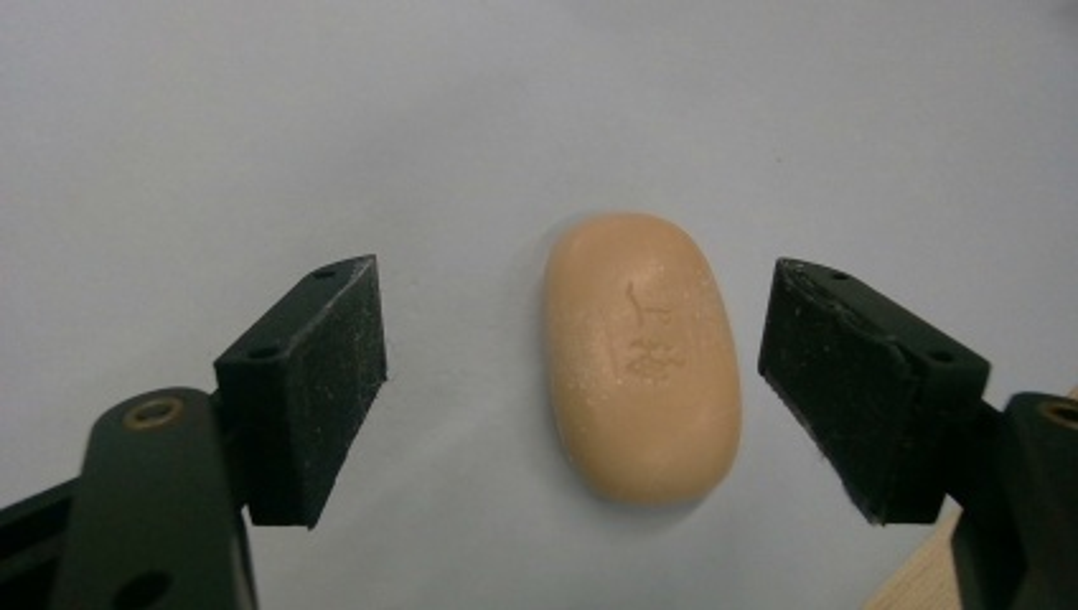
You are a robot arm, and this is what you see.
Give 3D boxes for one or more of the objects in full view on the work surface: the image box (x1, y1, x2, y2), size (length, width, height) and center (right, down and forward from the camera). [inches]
- orange soap bar: [544, 214, 740, 503], [3.4, 2.1, 1.1], [1.1, 0.6, 6.8] in

